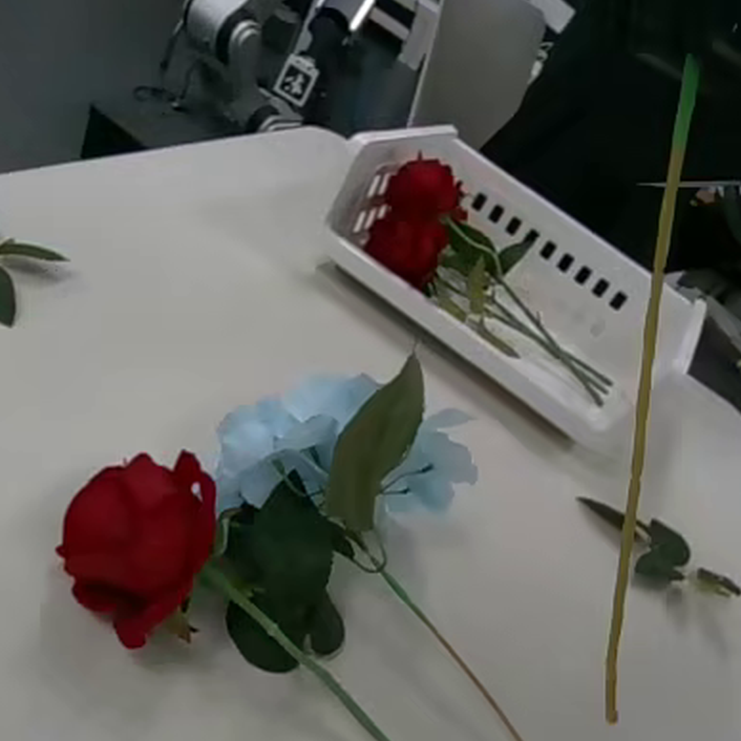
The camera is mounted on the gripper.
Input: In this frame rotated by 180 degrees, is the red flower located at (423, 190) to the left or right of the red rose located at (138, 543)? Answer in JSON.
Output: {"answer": "left"}
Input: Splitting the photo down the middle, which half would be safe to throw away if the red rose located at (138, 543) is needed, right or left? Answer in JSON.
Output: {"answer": "right"}
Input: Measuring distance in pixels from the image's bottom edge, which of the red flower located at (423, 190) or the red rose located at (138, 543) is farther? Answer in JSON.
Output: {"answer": "the red flower"}
